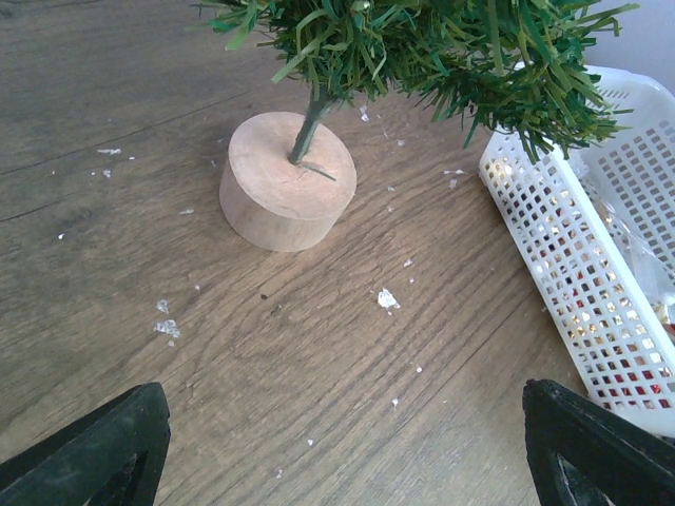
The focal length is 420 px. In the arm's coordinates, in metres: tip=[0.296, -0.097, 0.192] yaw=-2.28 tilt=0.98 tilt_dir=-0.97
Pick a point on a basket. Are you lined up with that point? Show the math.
Basket: at (619, 347)
Going straight down, the gripper lands at: (236, 451)
Error right in the picture: about 0.267 m
Error up in the picture: about 0.070 m
Picture right, in the arm's axes = (cos(yaw), sin(yaw)) = (cos(-2.28), sin(-2.28)) = (-0.651, -0.759)
Picture up, in the arm's axes = (-sin(yaw), cos(yaw)) = (0.759, -0.651)
Move = error right * picture right + error up * picture up = 0.267 * (-0.651, -0.759) + 0.070 * (0.759, -0.651) = (-0.121, -0.248) m
Goal = tip + move = (0.296, -0.097) + (-0.121, -0.248) = (0.175, -0.345) m
Distance to move = sqrt((-0.121)^2 + (-0.248)^2) = 0.276 m
Lined up (within 0.02 m)? 0.276 >= 0.02, so no
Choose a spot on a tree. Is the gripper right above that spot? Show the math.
Tree: at (500, 62)
Going straight down, the gripper lands at: (236, 451)
Error right in the picture: about 0.042 m
Error up in the picture: about 0.100 m
Picture right, in the arm's axes = (cos(yaw), sin(yaw)) = (cos(-2.28), sin(-2.28)) = (-0.651, -0.759)
Picture up, in the arm's axes = (-sin(yaw), cos(yaw)) = (0.759, -0.651)
Move = error right * picture right + error up * picture up = 0.042 * (-0.651, -0.759) + 0.100 * (0.759, -0.651) = (0.049, -0.097) m
Goal = tip + move = (0.296, -0.097) + (0.049, -0.097) = (0.345, -0.194) m
Distance to move = sqrt(0.049^2 + (-0.097)^2) = 0.109 m
Lined up (within 0.02 m)? 0.109 >= 0.02, so no
